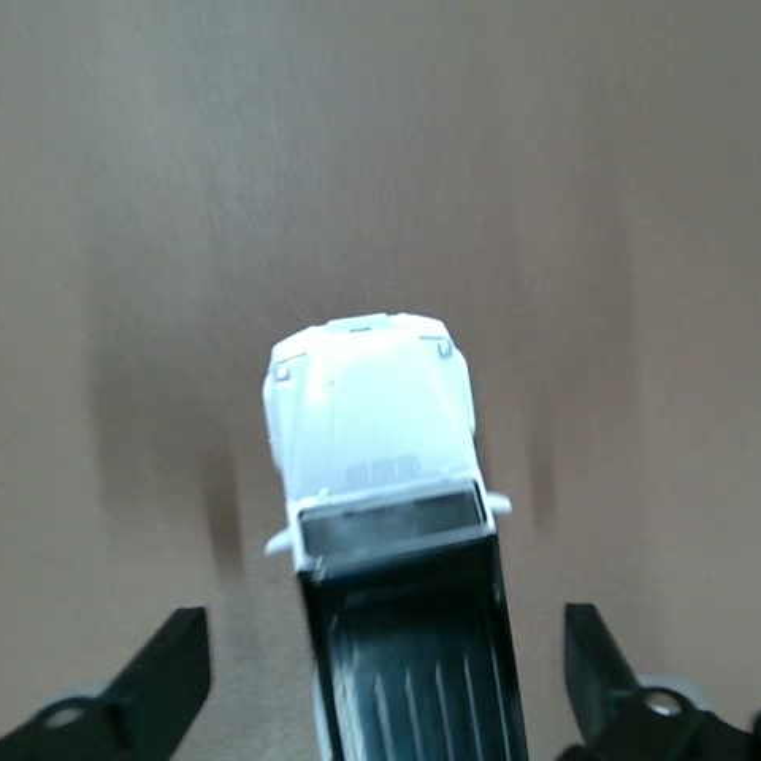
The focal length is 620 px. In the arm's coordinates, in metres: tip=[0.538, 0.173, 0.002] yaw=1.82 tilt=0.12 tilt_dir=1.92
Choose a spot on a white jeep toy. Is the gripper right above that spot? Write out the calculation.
White jeep toy: at (378, 478)
Going straight down, the gripper lands at: (389, 619)
Gap right in the image ≈ -0.004 m
Gap up in the image ≈ 0.046 m
Image right, in the arm's axes = (cos(yaw), sin(yaw)) = (cos(1.82), sin(1.82)) = (-0.247, 0.969)
Image up, in the arm's axes = (-sin(yaw), cos(yaw)) = (-0.969, -0.247)
Move = gap right × image right + gap up × image up = -0.004 × (-0.247, 0.969) + 0.046 × (-0.969, -0.247) = (-0.044, -0.015) m
New position = tip + move = (0.538, 0.173) + (-0.044, -0.015) = (0.494, 0.158) m
Length of the move = √((-0.044)² + (-0.015)²) = 0.046 m
Lined up (within 0.02 m)? 0.046 ≥ 0.02, so no
